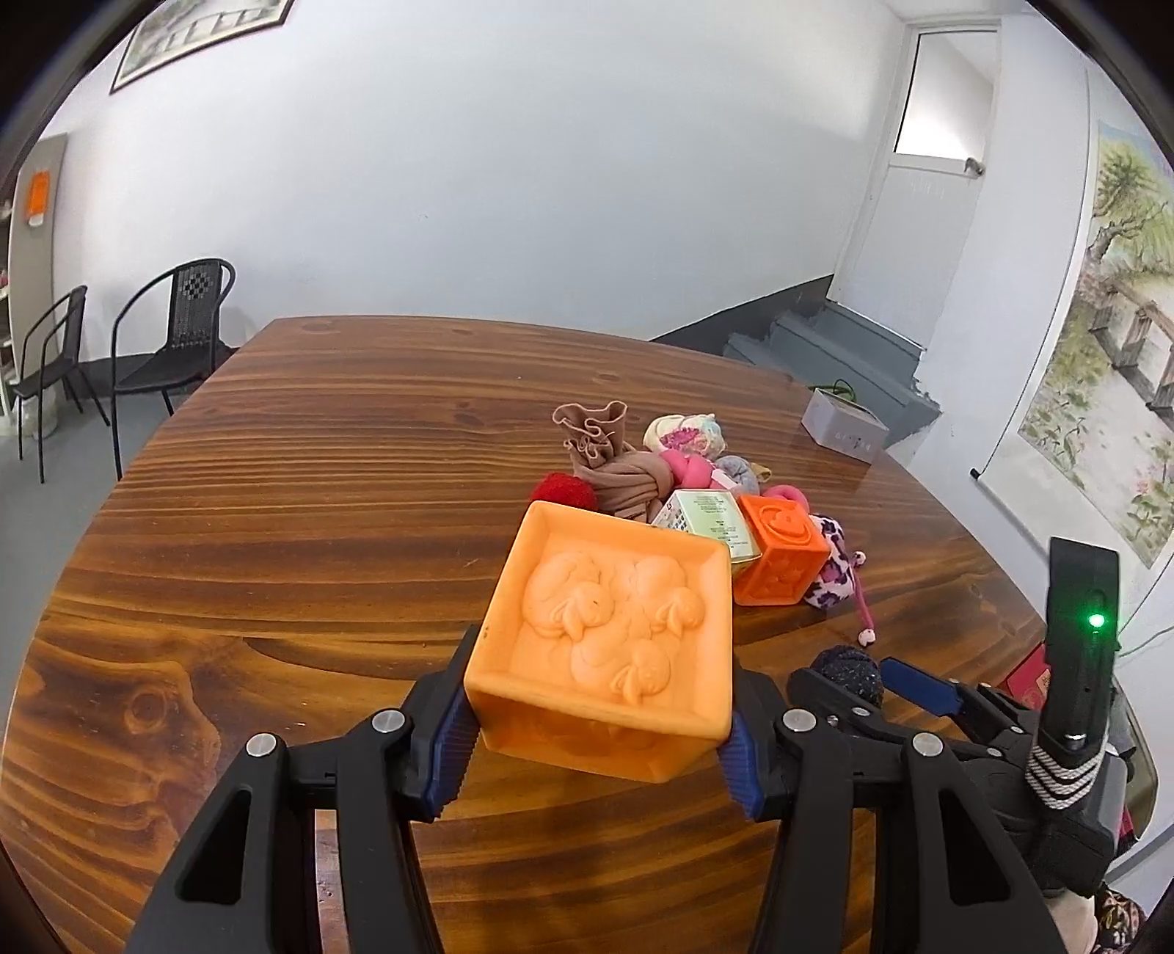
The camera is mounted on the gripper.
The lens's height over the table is 19 cm.
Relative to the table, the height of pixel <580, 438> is 5 cm.
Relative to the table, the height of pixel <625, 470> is 4 cm.
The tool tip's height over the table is 8 cm.
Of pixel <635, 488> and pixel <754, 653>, pixel <754, 653> is lower.
